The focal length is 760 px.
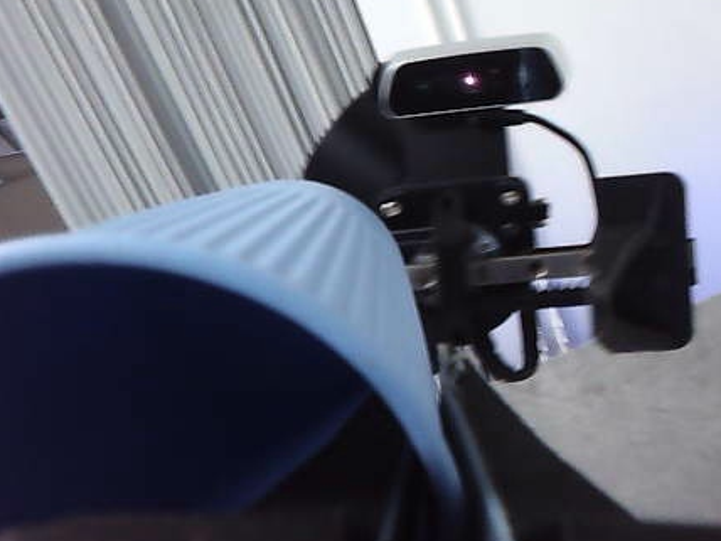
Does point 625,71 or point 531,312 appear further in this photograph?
point 625,71

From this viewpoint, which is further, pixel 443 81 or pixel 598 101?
pixel 598 101

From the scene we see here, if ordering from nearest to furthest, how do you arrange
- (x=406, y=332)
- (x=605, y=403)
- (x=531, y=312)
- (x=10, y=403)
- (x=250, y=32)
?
(x=406, y=332)
(x=10, y=403)
(x=531, y=312)
(x=605, y=403)
(x=250, y=32)

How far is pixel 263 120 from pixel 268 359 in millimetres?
1308

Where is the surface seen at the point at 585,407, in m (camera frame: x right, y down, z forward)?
(0.259, 0.158, 0.865)

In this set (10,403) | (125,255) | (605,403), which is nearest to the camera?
(125,255)

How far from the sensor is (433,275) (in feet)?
0.978

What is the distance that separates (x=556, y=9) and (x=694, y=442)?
895 mm

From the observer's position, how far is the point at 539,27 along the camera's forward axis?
137.1cm

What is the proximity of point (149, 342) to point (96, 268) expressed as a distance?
0.023 m

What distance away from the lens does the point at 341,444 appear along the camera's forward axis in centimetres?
9.8

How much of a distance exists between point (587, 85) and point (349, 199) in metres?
1.361

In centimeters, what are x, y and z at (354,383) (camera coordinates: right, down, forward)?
(-0.1, 2.9, 19.7)

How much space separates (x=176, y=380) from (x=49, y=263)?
0.083m

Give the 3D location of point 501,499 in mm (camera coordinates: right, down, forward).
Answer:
(16, 25, 85)

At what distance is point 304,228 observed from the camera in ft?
0.403

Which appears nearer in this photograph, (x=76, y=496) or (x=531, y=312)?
(x=76, y=496)

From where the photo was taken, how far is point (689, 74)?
1.402 meters

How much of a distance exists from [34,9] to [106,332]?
1.397 meters

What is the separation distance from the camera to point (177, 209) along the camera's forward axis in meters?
0.128

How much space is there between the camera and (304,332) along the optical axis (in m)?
0.191

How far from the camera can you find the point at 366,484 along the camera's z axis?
88 millimetres

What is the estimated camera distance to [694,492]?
0.704m
